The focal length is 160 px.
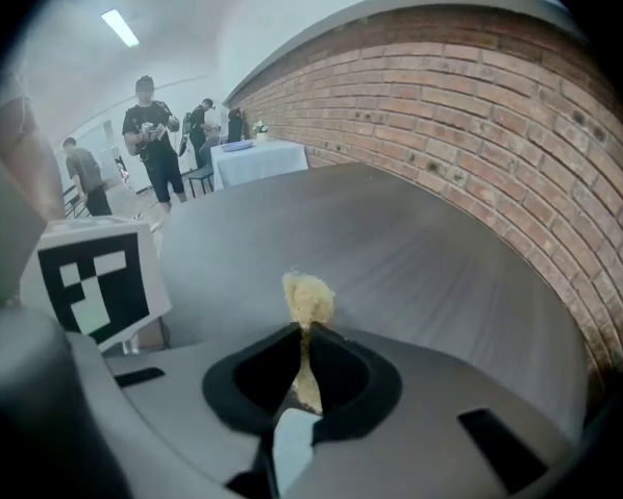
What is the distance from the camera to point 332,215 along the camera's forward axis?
0.342 metres

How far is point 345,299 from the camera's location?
8.00 inches

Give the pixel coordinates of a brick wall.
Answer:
(473, 118)

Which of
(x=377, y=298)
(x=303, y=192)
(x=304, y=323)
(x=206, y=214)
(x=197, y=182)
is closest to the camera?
(x=304, y=323)

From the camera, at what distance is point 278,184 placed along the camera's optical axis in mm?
454

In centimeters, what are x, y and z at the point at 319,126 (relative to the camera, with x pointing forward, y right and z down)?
(79.7, 5.3, -73.1)

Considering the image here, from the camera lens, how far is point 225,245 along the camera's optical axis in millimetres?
267

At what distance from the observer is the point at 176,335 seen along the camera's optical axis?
0.488 ft

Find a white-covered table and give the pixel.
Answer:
(253, 157)

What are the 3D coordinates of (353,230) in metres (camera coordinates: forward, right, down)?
(0.305, 0.083, -0.037)

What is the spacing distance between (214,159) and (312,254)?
97.1 cm

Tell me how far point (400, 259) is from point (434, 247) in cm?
10.5

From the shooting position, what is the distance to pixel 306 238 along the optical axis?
11.27 inches

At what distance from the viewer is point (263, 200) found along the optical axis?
0.386 m

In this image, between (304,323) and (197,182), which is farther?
(197,182)

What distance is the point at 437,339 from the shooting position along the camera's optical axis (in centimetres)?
15.9

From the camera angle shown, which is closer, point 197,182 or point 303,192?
point 303,192

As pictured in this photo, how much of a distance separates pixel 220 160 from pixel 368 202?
850 millimetres

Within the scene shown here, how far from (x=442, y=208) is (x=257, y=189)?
56.3cm
